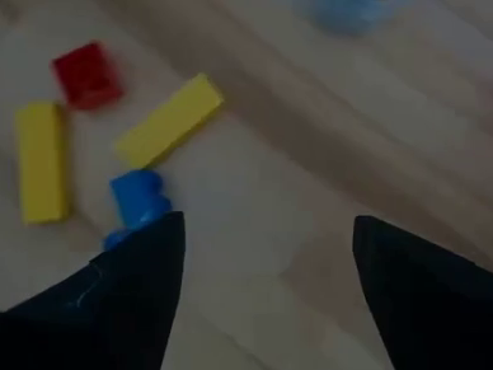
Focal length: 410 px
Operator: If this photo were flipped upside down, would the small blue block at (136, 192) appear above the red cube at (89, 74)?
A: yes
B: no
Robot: A
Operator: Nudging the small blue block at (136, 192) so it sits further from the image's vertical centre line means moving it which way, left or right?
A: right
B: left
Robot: B
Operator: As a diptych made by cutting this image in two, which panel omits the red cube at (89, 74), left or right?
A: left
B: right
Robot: B
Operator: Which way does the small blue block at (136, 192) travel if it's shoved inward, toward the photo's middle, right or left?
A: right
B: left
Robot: A
